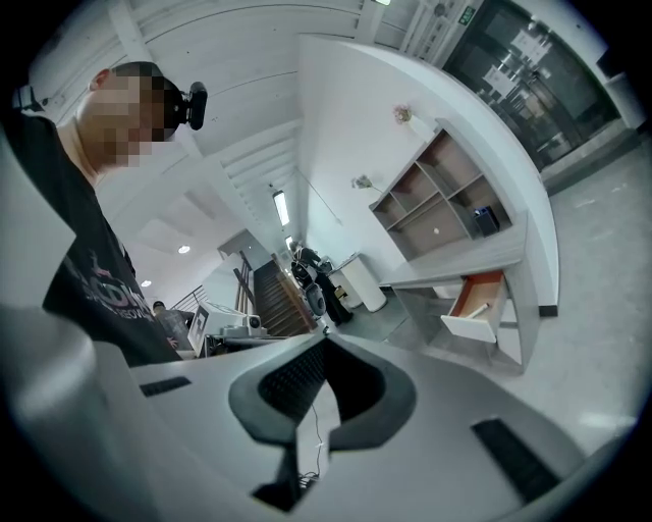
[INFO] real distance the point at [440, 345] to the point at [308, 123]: 2.58 metres
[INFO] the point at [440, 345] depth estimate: 0.97 metres
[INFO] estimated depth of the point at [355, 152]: 1.21 metres
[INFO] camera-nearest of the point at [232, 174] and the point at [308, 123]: The point at [308, 123]
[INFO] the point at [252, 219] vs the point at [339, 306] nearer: The point at [339, 306]
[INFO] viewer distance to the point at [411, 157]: 0.82 metres
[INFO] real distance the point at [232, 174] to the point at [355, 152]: 1.69 metres
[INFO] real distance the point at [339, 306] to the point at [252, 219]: 2.36 metres
